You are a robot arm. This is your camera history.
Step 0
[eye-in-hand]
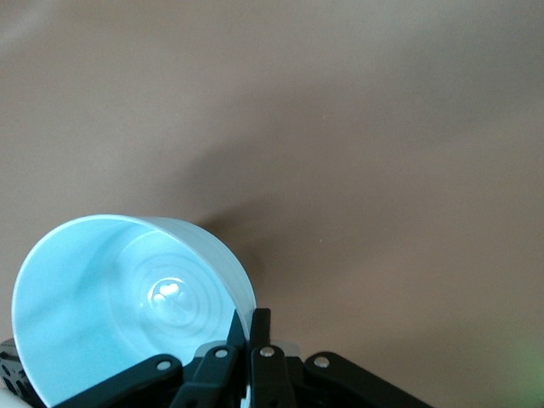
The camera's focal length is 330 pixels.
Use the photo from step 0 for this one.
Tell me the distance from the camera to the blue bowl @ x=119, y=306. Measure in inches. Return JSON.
{"result_in": 7.7}

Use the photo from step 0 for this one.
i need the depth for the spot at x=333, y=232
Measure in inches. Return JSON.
{"result_in": 18.4}

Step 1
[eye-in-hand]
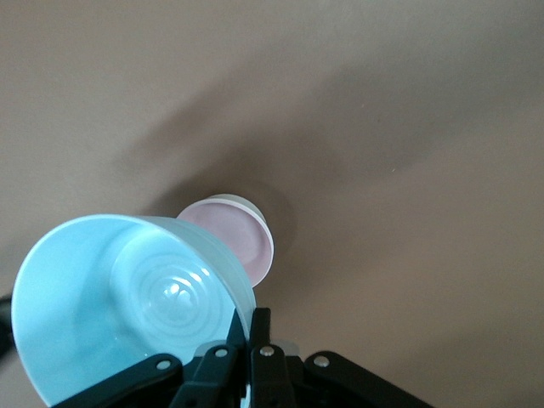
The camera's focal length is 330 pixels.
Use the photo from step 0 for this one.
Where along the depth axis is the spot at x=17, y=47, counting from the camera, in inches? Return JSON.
{"result_in": 16.8}

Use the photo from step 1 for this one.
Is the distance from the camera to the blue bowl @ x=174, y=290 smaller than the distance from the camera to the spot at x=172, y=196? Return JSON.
{"result": true}

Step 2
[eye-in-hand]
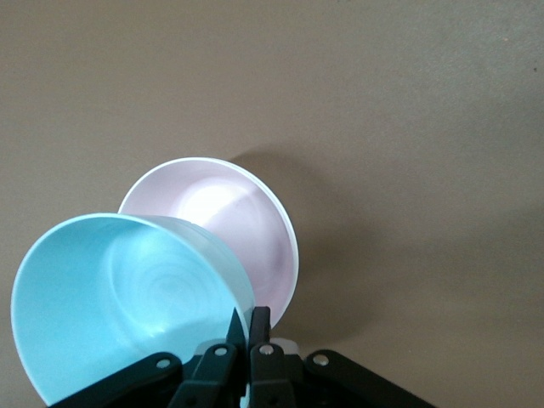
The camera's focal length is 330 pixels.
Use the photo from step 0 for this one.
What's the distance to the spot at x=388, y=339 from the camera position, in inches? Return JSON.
{"result_in": 20.7}

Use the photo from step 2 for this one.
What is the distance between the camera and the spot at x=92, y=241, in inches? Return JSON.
{"result_in": 6.3}

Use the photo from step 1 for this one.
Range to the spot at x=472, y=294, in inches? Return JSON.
{"result_in": 16.0}

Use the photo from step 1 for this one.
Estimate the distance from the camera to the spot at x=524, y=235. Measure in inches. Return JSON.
{"result_in": 14.7}

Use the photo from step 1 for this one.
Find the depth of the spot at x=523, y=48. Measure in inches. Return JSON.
{"result_in": 12.0}

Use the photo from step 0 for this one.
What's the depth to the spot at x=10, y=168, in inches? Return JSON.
{"result_in": 20.0}

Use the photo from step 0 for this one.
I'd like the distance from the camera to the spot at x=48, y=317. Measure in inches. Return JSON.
{"result_in": 6.4}

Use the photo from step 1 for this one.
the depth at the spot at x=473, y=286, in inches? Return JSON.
{"result_in": 15.8}

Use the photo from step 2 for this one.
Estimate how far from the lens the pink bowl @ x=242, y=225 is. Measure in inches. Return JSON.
{"result_in": 8.9}

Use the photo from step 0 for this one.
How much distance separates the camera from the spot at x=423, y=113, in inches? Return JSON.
{"result_in": 15.1}

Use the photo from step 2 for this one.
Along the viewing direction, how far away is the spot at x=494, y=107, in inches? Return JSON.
{"result_in": 7.4}

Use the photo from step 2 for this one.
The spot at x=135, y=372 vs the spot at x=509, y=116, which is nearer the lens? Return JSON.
{"result": "spot at x=135, y=372"}

